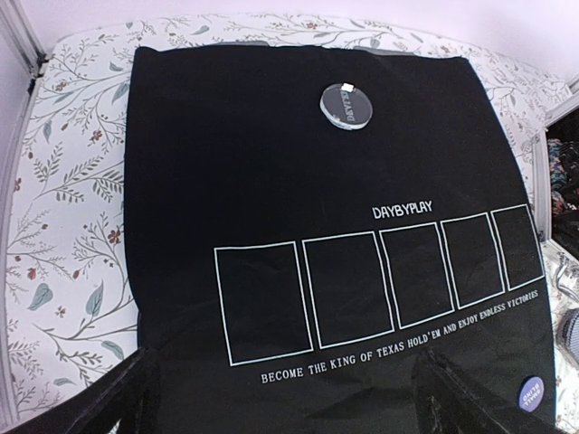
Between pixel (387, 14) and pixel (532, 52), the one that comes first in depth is pixel (387, 14).
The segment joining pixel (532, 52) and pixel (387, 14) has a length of thirty-nine centimetres.
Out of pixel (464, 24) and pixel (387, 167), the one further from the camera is pixel (464, 24).
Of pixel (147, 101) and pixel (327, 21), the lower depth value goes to pixel (147, 101).
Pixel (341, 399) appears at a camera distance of twenty-three centimetres.
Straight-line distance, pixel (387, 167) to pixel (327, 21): twenty-five centimetres.
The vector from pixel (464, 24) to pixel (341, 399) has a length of fifty-eight centimetres.
